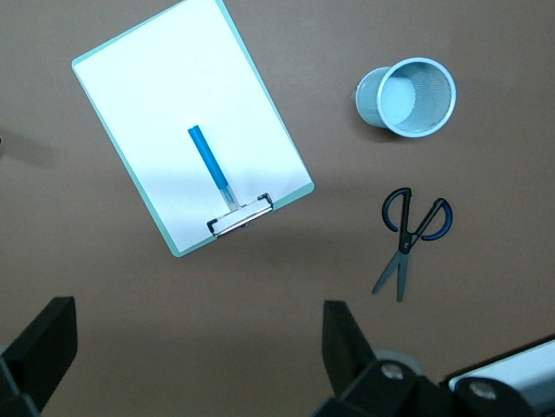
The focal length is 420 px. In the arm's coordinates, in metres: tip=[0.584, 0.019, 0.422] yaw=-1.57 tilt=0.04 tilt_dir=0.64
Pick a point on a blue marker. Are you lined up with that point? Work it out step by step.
Blue marker: at (220, 180)
Going straight down, the gripper lands at: (228, 176)
Offset right in the picture ~ -0.011 m
Offset up in the picture ~ -0.004 m
Picture right, in the arm's axes = (cos(yaw), sin(yaw)) = (cos(-1.57), sin(-1.57)) = (0.001, -1.000)
Picture up, in the arm's axes = (-sin(yaw), cos(yaw)) = (1.000, 0.001)
Move = offset right * picture right + offset up * picture up = -0.011 * (0.001, -1.000) + (-0.004) * (1.000, 0.001) = (-0.004, 0.011) m
New position = tip + move = (0.584, 0.019) + (-0.004, 0.011) = (0.580, 0.030) m
Length of the move = sqrt((-0.004)**2 + 0.011**2) = 0.012 m
Lined up (within 0.02 m)? 0.012 < 0.02, so yes
